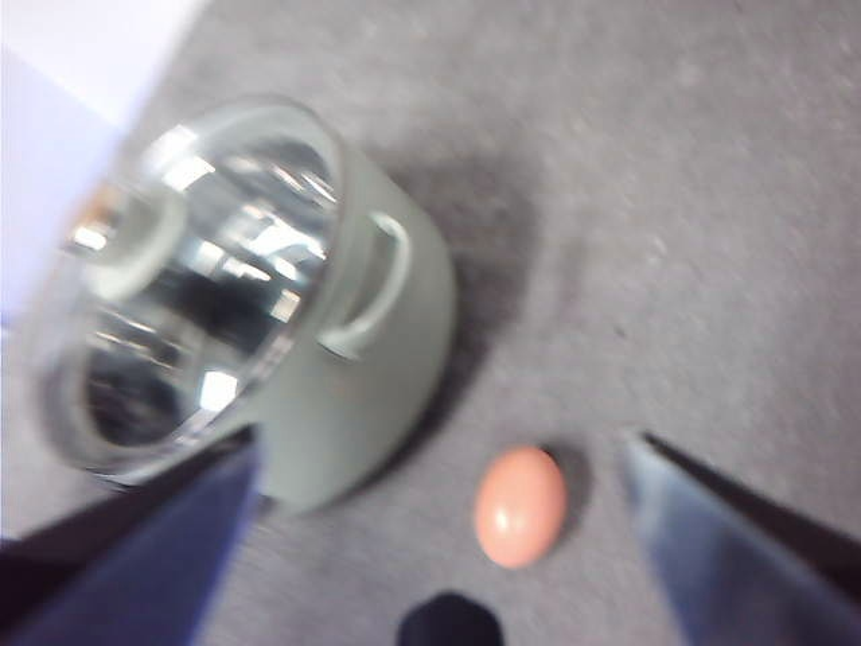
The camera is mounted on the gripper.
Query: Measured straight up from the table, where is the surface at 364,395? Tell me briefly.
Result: It's 0.076 m up.
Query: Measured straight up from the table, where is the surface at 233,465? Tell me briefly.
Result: Its height is 0.250 m.
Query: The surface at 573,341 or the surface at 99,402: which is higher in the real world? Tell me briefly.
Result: It's the surface at 99,402.
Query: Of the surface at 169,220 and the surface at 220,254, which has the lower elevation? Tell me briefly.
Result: It's the surface at 220,254.
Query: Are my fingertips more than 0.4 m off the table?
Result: no
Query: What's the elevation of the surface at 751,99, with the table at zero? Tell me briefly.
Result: It's 0.000 m up.
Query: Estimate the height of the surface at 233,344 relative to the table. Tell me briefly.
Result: Its height is 0.044 m.
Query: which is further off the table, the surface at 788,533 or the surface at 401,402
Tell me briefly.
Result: It's the surface at 788,533.
